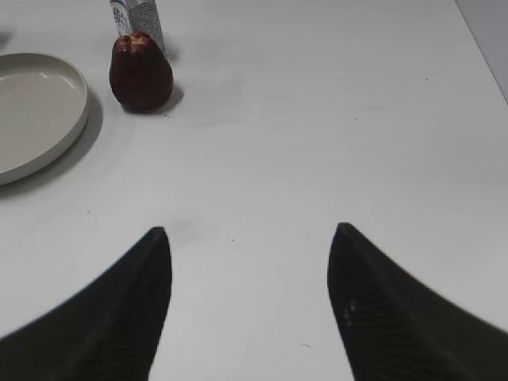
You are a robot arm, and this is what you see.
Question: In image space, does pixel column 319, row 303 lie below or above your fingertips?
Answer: In the camera image, pixel column 319, row 303 is below the fingertips.

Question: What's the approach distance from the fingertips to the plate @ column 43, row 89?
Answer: For the fingertips to be even with the plate, the arm must advance 369 millimetres.

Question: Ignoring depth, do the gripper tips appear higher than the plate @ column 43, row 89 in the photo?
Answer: No.

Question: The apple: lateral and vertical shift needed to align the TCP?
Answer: For a straight-on approach to the apple, shift the end effector 109 millimetres left and 5 millimetres up.

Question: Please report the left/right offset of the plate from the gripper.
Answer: Measured sideways from the fingers, the position of the plate is 238 millimetres left.

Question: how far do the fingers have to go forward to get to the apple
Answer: Ignoring sideways offset, the apple is ahead of the fingertips along the approach axis by 313 millimetres.

